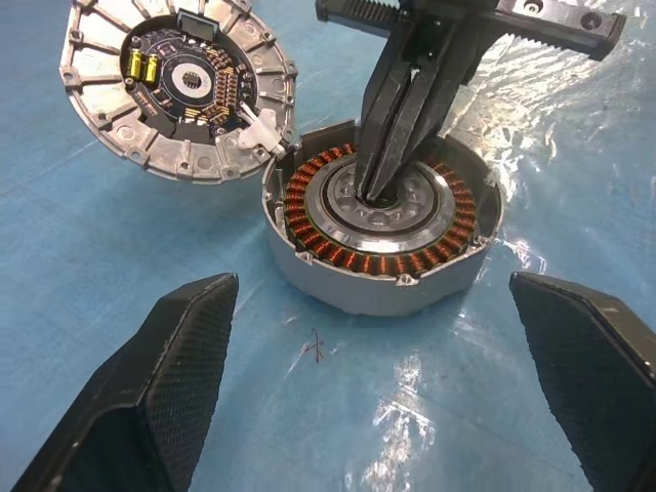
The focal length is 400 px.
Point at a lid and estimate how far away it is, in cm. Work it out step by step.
Position in the image: (182, 84)
Edge pixels: (67, 91), (294, 91)
Span in pixels = 294 - 67 = 227 px
True span ≈ 8.9 cm
Distance from the camera = focal length × true span / span in pixels = 400 × 8.9 / 227 = 15.7 cm
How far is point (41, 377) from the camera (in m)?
0.14
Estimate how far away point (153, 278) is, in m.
0.17
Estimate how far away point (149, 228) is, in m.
0.19
